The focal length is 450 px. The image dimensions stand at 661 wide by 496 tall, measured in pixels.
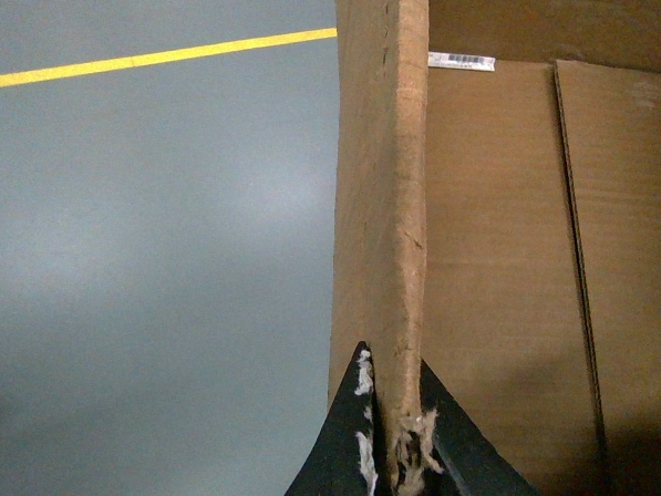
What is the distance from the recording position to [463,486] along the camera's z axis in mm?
59

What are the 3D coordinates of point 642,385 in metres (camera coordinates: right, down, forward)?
(0.176, 0.078, 0.244)

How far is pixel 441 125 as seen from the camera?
297 millimetres

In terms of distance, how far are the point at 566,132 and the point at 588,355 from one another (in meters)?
0.148

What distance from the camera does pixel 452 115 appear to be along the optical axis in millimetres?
299

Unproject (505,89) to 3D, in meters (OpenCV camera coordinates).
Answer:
(0.122, -0.111, 0.309)

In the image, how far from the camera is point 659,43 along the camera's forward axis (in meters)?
0.295

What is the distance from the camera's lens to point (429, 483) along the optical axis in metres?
0.067

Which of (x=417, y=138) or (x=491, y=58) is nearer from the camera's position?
(x=417, y=138)

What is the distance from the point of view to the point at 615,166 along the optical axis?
0.290 metres

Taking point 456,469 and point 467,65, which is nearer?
point 456,469

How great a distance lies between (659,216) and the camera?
28.0cm

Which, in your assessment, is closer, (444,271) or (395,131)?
(395,131)

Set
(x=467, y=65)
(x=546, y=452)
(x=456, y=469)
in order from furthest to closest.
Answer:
(x=467, y=65), (x=546, y=452), (x=456, y=469)

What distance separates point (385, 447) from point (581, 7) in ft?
1.027

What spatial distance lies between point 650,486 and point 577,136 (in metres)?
0.212

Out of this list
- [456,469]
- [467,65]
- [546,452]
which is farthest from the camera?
[467,65]

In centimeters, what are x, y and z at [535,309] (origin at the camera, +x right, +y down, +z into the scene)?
(12.0, 3.6, 25.7)

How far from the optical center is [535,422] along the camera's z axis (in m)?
0.236

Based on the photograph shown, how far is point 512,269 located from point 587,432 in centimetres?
9.7

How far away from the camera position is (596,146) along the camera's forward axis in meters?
0.293

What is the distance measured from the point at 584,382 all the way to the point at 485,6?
23.7 centimetres

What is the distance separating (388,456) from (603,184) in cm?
28.5
